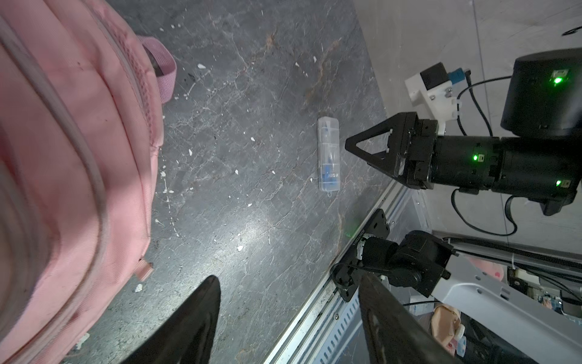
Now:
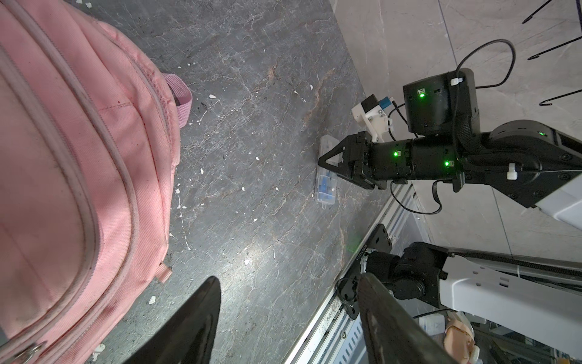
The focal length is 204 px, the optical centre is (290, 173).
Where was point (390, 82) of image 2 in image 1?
[402, 56]
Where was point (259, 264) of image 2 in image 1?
[253, 250]
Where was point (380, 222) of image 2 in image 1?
[379, 207]
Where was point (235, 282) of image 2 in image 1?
[228, 269]
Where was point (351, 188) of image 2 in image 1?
[352, 172]
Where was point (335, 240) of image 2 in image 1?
[332, 226]
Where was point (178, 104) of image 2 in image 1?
[160, 74]
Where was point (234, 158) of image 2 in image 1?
[227, 138]
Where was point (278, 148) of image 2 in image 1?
[275, 128]
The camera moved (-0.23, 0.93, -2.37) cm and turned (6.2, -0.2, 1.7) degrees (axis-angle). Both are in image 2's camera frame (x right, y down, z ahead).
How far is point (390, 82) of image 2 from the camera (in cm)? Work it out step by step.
Same point in image 1: (402, 56)
Lens distortion: small, but non-square pixels can throw off triangulation
Estimated depth ≈ 54.0 cm
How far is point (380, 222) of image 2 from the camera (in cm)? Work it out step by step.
Same point in image 1: (379, 207)
Lens distortion: small
With the camera's turn undone = (379, 207) rotated by (-6.2, 0.2, -1.7) degrees = (383, 227)
Disparity in y = 227 − 222 = 5 px, too small to triangulate
Estimated depth ≈ 50.3 cm
